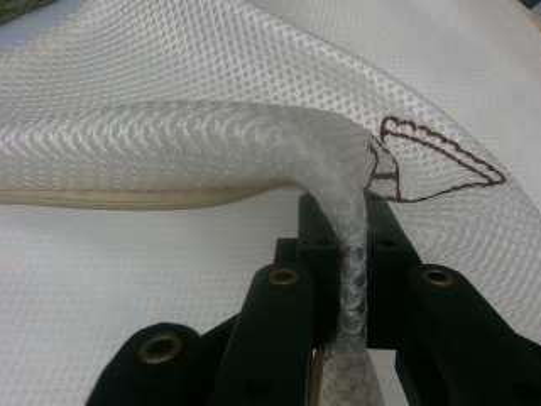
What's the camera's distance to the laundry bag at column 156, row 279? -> 0.179 meters
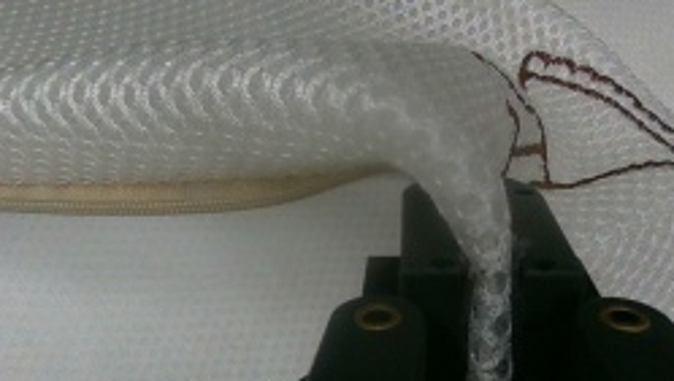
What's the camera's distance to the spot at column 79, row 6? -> 0.220 meters
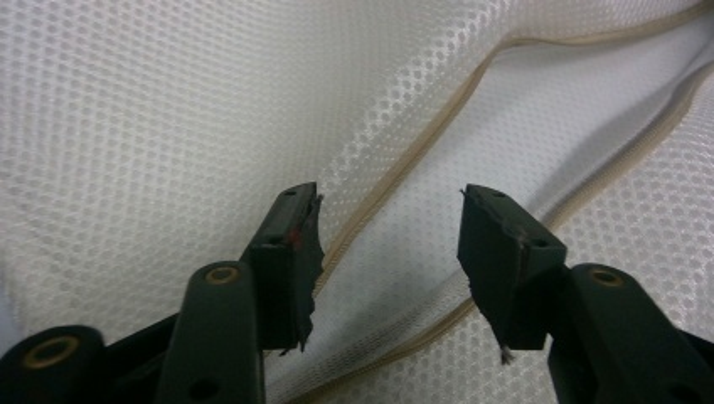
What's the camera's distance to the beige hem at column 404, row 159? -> 0.162 meters
